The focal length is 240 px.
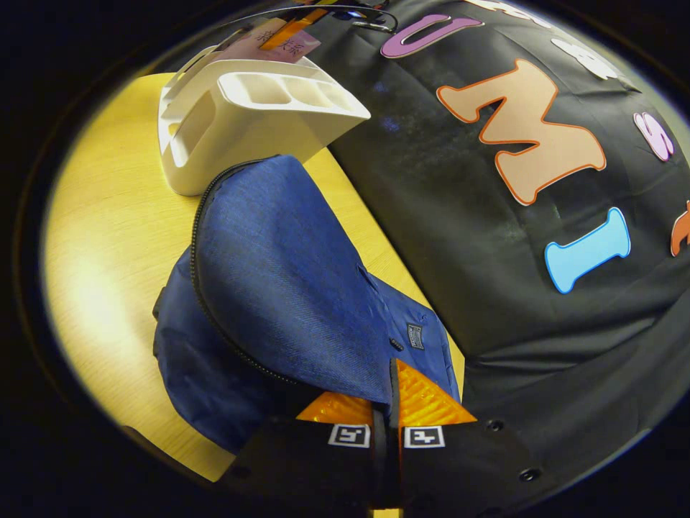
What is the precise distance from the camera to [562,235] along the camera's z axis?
357 millimetres

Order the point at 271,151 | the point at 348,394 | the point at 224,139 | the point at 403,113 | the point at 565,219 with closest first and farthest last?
the point at 348,394, the point at 224,139, the point at 271,151, the point at 565,219, the point at 403,113

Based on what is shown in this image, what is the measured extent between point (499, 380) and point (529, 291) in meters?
0.423

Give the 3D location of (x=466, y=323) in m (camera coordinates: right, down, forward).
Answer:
(0.343, 0.212, 0.567)

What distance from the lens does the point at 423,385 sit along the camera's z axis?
97 mm

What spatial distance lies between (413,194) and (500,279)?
332 millimetres

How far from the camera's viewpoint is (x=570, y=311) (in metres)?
0.387

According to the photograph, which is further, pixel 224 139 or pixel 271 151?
pixel 271 151

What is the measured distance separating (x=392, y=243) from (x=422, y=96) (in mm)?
461

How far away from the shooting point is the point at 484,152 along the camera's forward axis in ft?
1.309

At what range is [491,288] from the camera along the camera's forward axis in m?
0.499

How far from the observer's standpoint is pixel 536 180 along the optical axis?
1.156 ft

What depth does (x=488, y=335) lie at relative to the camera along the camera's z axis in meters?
0.544

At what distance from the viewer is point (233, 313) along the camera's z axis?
0.093 m

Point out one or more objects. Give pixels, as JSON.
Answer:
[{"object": "yellow table", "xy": [109, 237]}, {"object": "blue schoolbag", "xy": [282, 288]}]

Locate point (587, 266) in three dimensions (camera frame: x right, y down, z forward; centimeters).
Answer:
(60.2, 1.6, 33.3)

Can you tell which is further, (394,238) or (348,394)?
(394,238)

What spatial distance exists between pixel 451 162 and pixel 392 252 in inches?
11.65
